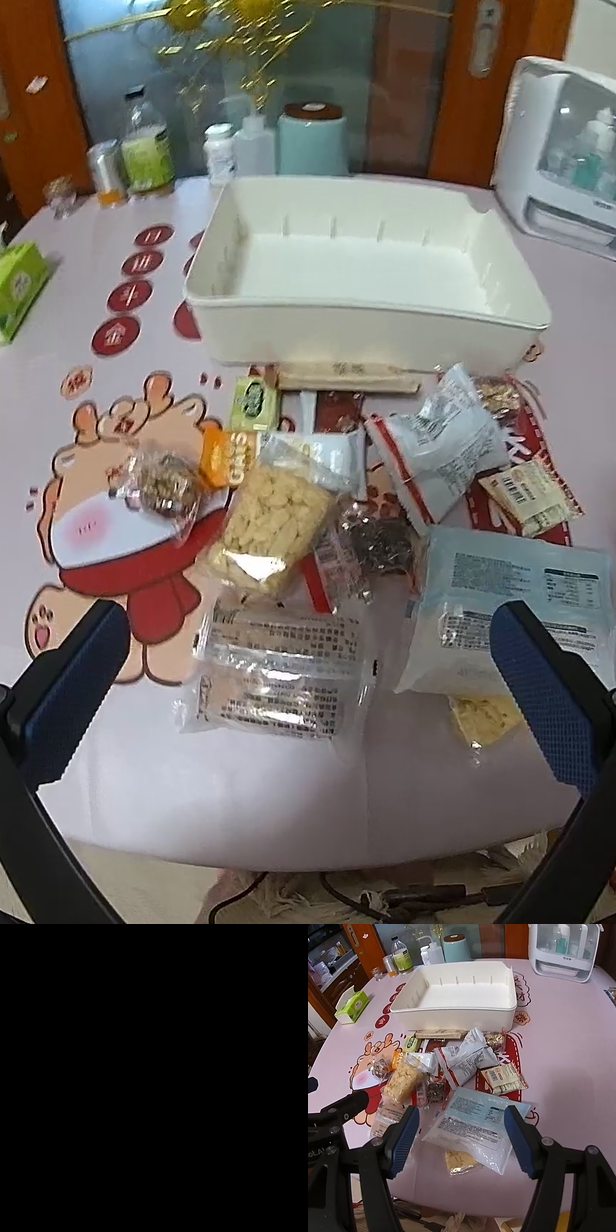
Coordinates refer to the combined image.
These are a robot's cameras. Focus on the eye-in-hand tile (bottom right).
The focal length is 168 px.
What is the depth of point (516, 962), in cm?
59.6
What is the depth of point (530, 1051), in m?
0.36
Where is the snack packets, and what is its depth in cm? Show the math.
Pixel: (469, 1062)
Edge pixels: (443, 1071), (488, 1046)
Size in the image = sqrt((488 - 443)**2 + (1071 - 1046)**2) = 51 px
Real size ~ 10.5 cm
Depth = focal length * real size / size in the image = 168 * 10.5 / 51 = 34.6 cm
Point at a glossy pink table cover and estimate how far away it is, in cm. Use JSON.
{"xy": [571, 1067], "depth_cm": 32.2}
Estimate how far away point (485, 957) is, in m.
0.69
